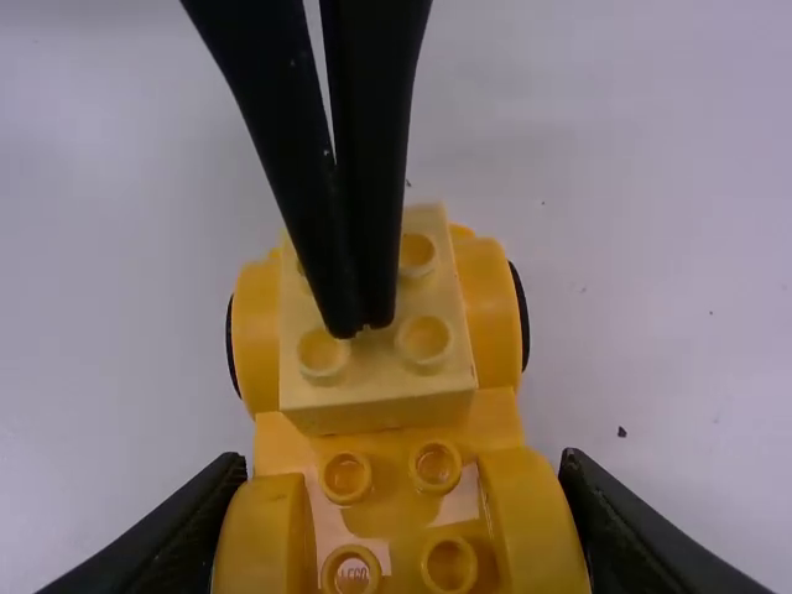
Find the gripper-frame vertical offset from the pointing axis to the block @ 405,374. A rough figure will do. Write numbers in words.
Answer: three centimetres up
